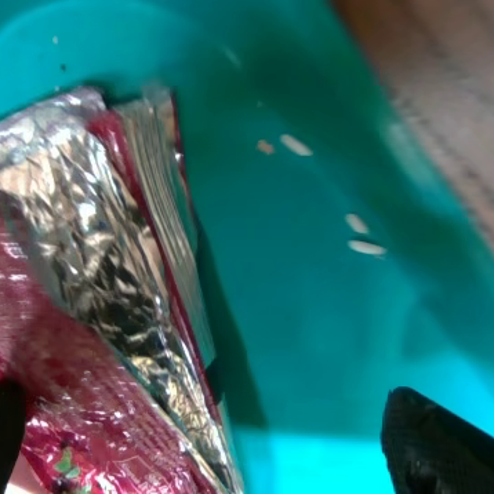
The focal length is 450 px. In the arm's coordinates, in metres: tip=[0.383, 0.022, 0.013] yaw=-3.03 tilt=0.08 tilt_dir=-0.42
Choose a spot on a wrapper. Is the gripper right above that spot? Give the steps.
Wrapper: pixel (35, 210)
Where the gripper would land: (200, 405)
Gap right in the picture ≈ -0.028 m
Gap up in the picture ≈ 0.044 m
Picture right, in the arm's axes = (cos(yaw), sin(yaw)) = (cos(-3.03), sin(-3.03)) = (-0.994, -0.111)
Picture up, in the arm's axes = (-sin(yaw), cos(yaw)) = (0.111, -0.994)
Move = gap right × picture right + gap up × picture up = -0.028 × (-0.994, -0.111) + 0.044 × (0.111, -0.994) = (0.033, -0.041) m
Target = tip + move = (0.383, 0.022) + (0.033, -0.041) = (0.416, -0.019) m
Length of the move = √(0.033² + (-0.041)²) = 0.053 m
Lined up (within 0.02 m)? 0.053 ≥ 0.02, so no
